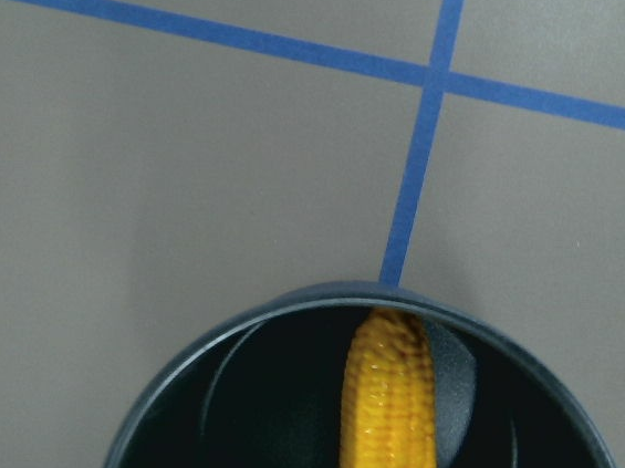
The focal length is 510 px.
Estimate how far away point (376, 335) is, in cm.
21.2
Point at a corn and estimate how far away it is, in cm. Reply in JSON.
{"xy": [387, 433], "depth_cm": 20.5}
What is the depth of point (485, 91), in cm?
24.0
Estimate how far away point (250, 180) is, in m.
0.25
